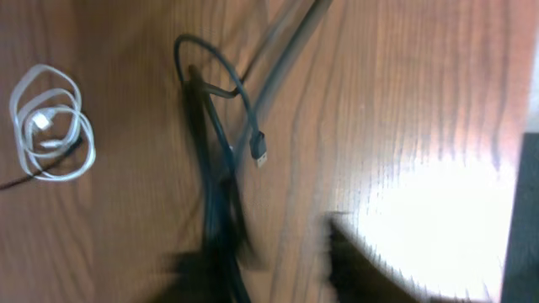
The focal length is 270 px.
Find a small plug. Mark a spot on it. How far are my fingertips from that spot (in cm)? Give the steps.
Where the fingertips would meet: at (266, 250), depth ≈ 9.5 cm
Small plug: at (258, 151), depth ≈ 28.9 cm
Forward = object depth - fingertip depth = 28.9 - 9.5 = 19.4 cm
Right of the fingertips ≈ -0.8 cm
Down from the fingertips ≈ -3.3 cm
Total distance = sqrt(forward^2 + right^2 + down^2) = sqrt(19.4^2 + (-0.8)^2 + (-3.3)^2) = 19.7 cm
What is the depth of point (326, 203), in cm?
28.6
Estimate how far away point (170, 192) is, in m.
0.304
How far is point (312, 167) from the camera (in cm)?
28.4
